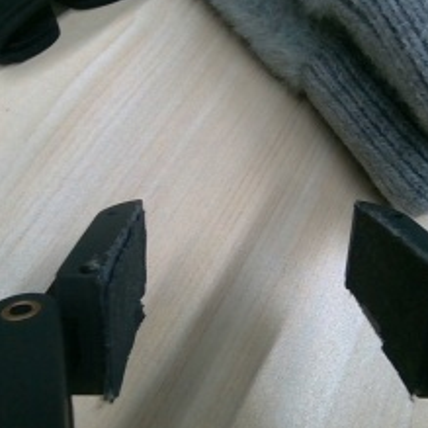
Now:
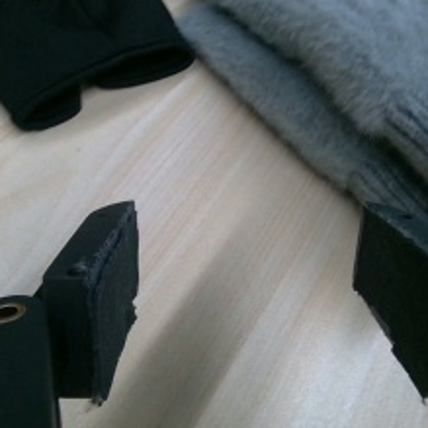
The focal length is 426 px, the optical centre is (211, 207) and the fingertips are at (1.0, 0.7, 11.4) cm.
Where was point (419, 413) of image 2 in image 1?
[407, 402]
